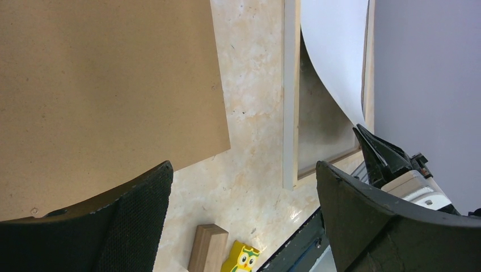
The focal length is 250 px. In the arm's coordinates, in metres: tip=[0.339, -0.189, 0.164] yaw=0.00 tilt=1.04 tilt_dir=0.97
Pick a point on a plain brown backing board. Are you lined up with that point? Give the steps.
Plain brown backing board: pixel (112, 107)
Where the gripper would land if lowered vertically: (147, 146)
Error right in the picture: about -0.033 m
Error up in the picture: about 0.039 m
Picture right, in the arm's axes = (cos(yaw), sin(yaw)) = (cos(0.00), sin(0.00)) = (1.000, 0.000)
Picture up, in the arm's axes = (-sin(yaw), cos(yaw)) = (0.000, 1.000)
Move = error right * picture right + error up * picture up = -0.033 * (1.000, 0.000) + 0.039 * (0.000, 1.000) = (-0.033, 0.039) m
New position = tip + move = (0.339, -0.189) + (-0.033, 0.039) = (0.306, -0.150) m
Length of the move = sqrt((-0.033)^2 + 0.039^2) = 0.051 m
Lined up (within 0.02 m)? 0.051 >= 0.02, so no
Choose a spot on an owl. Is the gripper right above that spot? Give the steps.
Owl: pixel (237, 256)
Where the gripper would land if lowered vertically: (147, 146)
Error right in the picture: about 0.126 m
Error up in the picture: about -0.170 m
Picture right, in the arm's axes = (cos(yaw), sin(yaw)) = (cos(0.00), sin(0.00)) = (1.000, 0.000)
Picture up, in the arm's axes = (-sin(yaw), cos(yaw)) = (0.000, 1.000)
Move = error right * picture right + error up * picture up = 0.126 * (1.000, 0.000) + (-0.170) * (0.000, 1.000) = (0.126, -0.170) m
New position = tip + move = (0.339, -0.189) + (0.126, -0.170) = (0.465, -0.359) m
Length of the move = sqrt(0.126^2 + (-0.170)^2) = 0.212 m
Lined up (within 0.02 m)? 0.212 >= 0.02, so no
